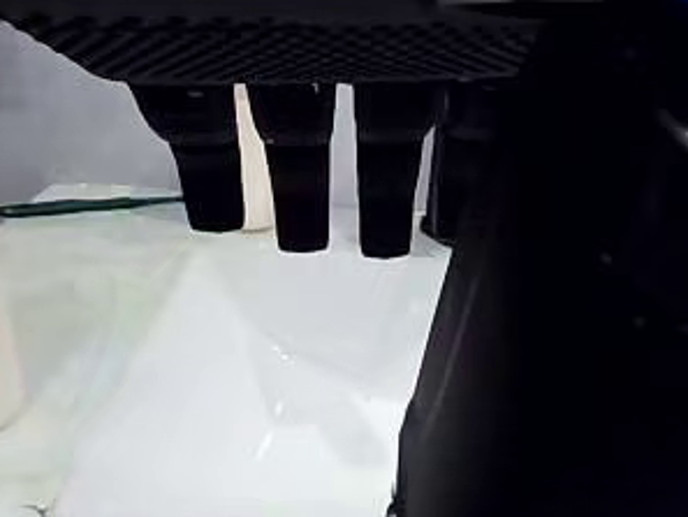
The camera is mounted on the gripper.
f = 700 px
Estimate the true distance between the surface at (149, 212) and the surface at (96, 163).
roughly 6.8 centimetres
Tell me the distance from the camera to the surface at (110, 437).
roughly 39.9 centimetres
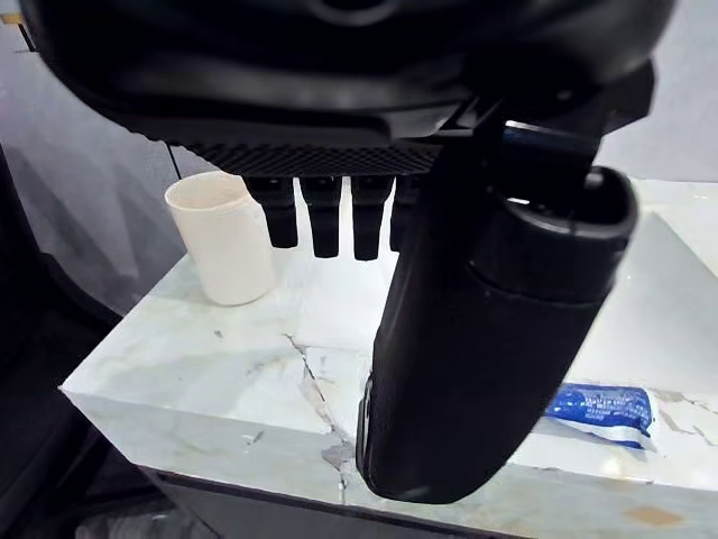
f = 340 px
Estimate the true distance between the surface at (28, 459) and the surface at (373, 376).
roughly 69.5 centimetres
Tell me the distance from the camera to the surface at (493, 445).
roughly 6.7 centimetres
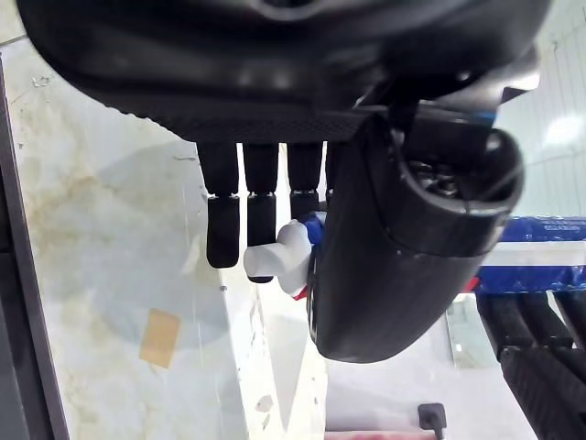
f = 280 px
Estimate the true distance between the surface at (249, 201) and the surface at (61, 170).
roughly 17.6 centimetres
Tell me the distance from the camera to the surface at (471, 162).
roughly 5.3 centimetres
